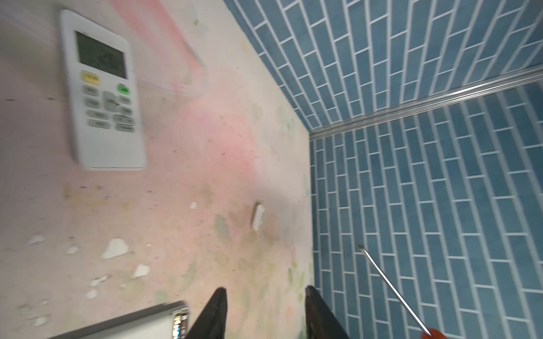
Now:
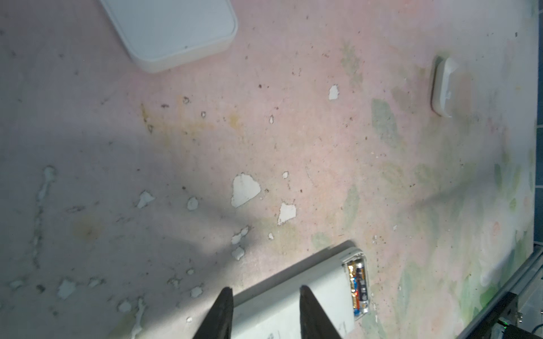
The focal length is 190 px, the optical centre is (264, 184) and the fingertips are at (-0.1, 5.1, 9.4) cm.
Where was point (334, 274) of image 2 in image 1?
[162, 319]
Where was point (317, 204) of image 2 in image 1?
[165, 269]
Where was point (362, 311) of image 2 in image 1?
out of view
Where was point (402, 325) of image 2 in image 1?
out of view
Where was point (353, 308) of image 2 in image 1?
out of view
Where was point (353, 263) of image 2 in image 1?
[179, 315]
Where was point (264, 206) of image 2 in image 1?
[126, 262]
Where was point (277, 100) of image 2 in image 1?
[157, 201]
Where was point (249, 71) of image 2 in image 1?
[145, 182]
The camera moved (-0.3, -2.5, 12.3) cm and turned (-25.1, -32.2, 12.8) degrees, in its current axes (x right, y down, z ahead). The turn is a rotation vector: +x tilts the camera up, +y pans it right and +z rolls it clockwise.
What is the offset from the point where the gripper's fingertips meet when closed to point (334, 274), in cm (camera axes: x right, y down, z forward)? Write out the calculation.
Same point in image 1: (162, 319)
Lens distortion: small, but non-square pixels can throw off triangulation
Depth ≈ 13.6 cm
Right of the camera ≈ 5.0 cm
Down from the camera ≈ 5.9 cm
From the fingertips = (right, down, depth) - fingertips = (5.0, 5.9, 13.6) - (-0.1, 5.1, 9.4) = (5.1, 0.8, 4.2) cm
Is that point where the fingertips would close? no
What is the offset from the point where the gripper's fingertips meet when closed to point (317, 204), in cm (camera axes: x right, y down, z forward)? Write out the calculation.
Same point in image 1: (165, 269)
Lens distortion: small, but non-square pixels can throw off triangulation
Depth ≈ 14.7 cm
Right of the camera = (x - centre x) · depth / focal length = (317 - 264) · 14.7 / 190 = 4.1 cm
Down from the camera = (y - centre y) · depth / focal length = (204 - 184) · 14.7 / 190 = 1.5 cm
From the fingertips = (right, down, depth) - fingertips = (4.1, 1.5, 14.7) - (-0.1, 5.1, 9.4) = (4.2, -3.6, 5.3) cm
Is that point where the fingertips would close? no
